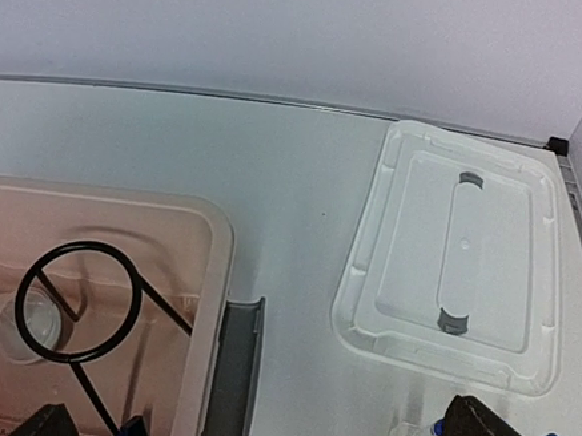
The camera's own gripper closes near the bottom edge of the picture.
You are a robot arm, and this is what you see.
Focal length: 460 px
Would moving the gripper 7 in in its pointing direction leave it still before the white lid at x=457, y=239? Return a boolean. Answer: True
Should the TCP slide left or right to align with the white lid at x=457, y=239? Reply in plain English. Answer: Relative to the gripper, the white lid at x=457, y=239 is on the right.
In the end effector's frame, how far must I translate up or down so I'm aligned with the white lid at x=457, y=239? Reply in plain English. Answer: The TCP, moving up or down in the end effector's frame to center on the white lid at x=457, y=239, needs to go 5.4 in down.
